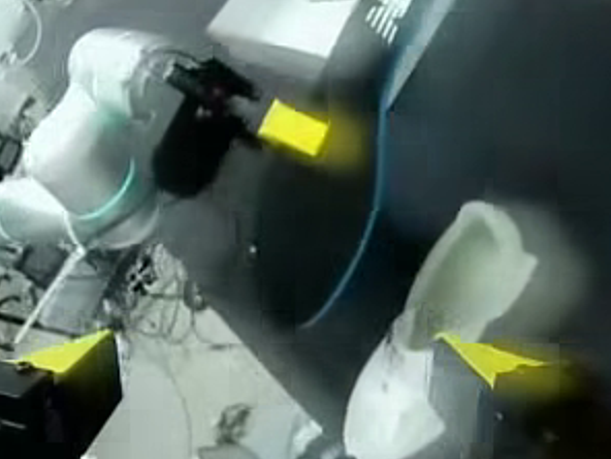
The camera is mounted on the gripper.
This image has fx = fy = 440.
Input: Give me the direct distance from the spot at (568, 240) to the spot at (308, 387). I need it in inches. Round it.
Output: 14 inches
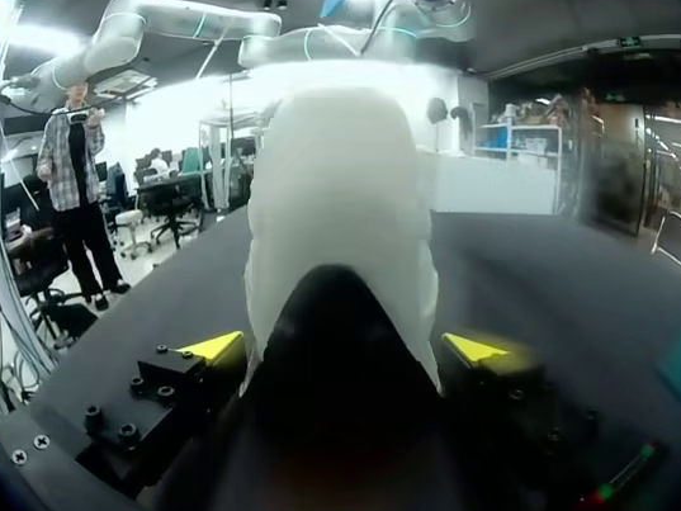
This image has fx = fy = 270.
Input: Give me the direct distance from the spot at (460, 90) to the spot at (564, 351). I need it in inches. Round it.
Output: 215 inches
